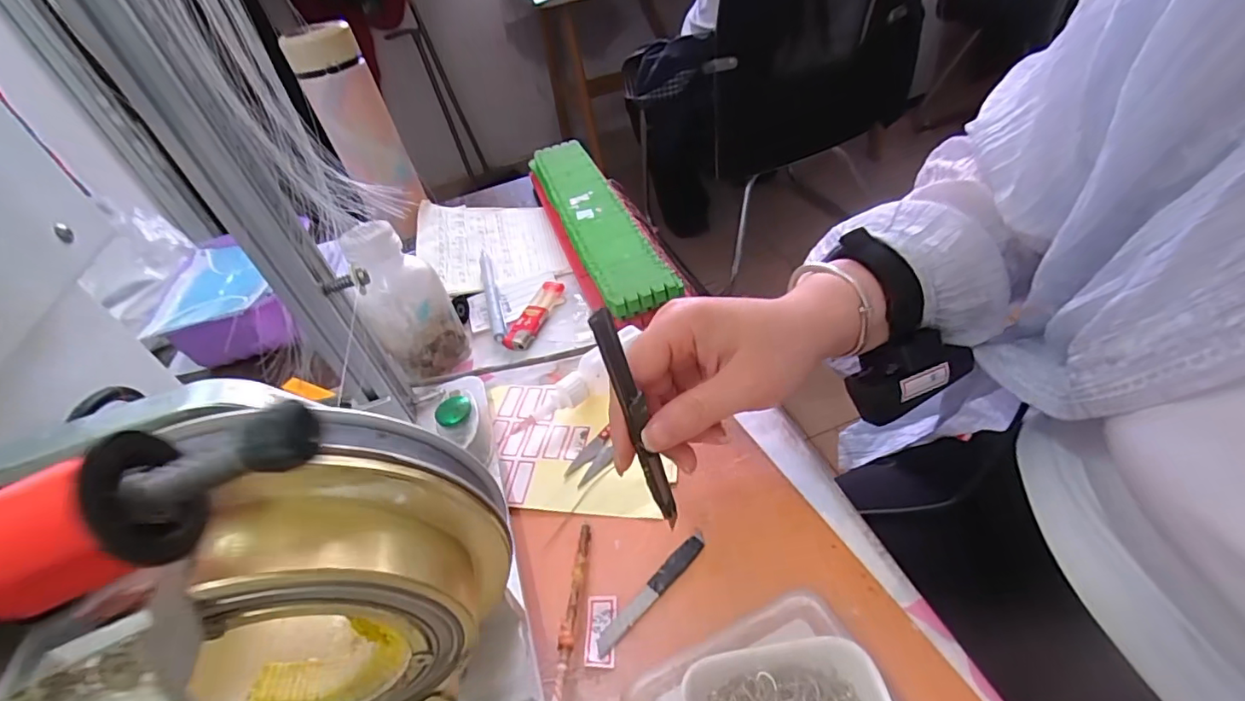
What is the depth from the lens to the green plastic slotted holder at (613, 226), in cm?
55.1
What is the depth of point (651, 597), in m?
0.288
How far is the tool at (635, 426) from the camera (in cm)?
26.3
